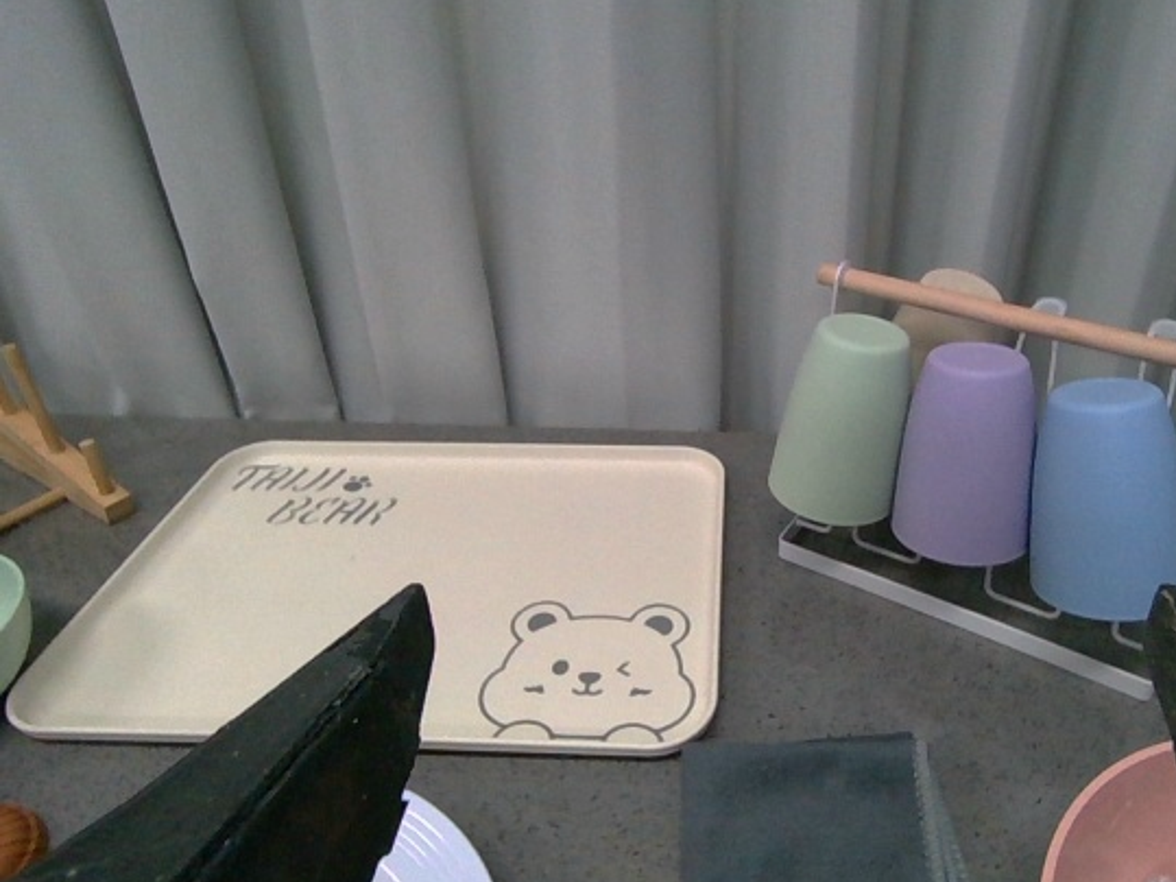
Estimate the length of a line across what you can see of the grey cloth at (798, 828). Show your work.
Actual size ≈ 12.1 cm
Opposite edges: (681, 828), (952, 828)
Apparent size = 952 - 681 = 271 px
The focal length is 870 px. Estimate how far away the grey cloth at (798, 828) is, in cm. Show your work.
Distance = focal length × actual size / apparent size = 870 × 12.1 / 271 = 38.8 cm
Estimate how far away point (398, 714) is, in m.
0.09
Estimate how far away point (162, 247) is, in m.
0.65
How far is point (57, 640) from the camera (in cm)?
49.6
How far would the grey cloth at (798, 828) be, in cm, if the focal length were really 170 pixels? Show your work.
Distance = focal length × actual size / apparent size = 170 × 12.1 / 271 = 7.6 cm
